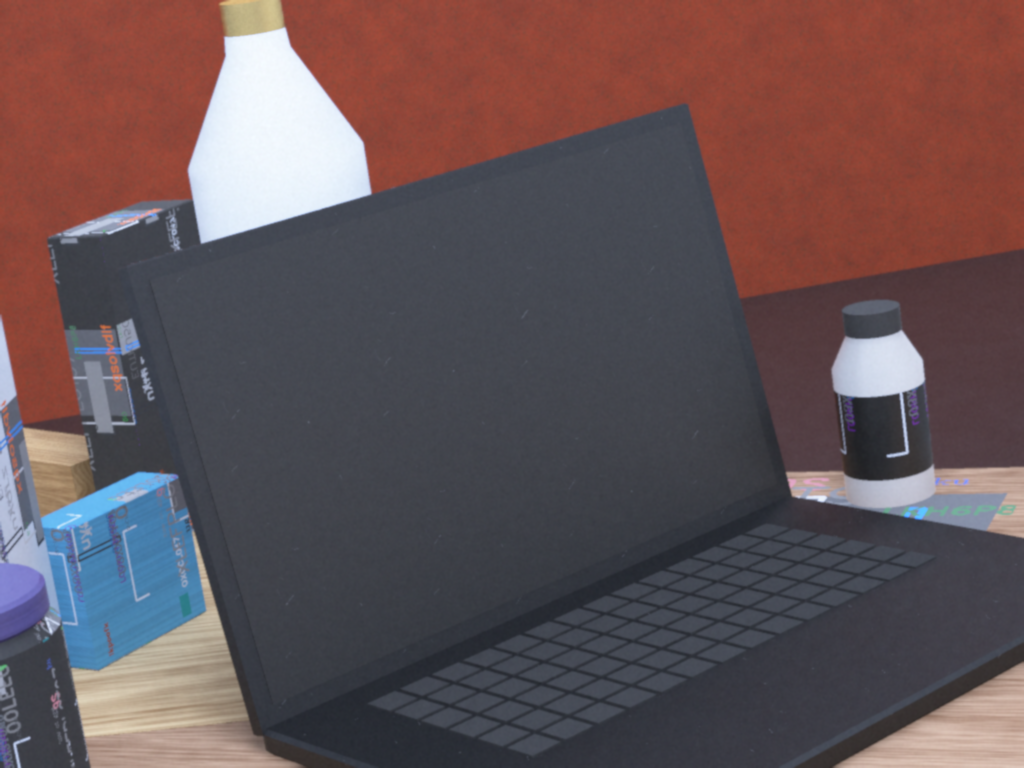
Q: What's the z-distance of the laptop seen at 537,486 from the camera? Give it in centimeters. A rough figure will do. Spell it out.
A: one hundred twenty-two centimetres
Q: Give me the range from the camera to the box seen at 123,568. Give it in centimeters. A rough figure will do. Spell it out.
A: one hundred twenty-six centimetres
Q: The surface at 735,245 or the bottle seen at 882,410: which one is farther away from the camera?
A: the surface at 735,245
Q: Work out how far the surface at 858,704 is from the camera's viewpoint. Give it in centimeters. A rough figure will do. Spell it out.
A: one hundred four centimetres
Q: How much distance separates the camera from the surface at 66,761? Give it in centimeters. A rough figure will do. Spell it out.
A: one hundred six centimetres
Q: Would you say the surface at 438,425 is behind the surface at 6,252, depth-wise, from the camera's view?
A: nope
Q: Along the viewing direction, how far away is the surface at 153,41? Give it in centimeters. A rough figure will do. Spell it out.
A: four hundred sixty-seven centimetres
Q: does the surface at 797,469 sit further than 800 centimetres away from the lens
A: nope
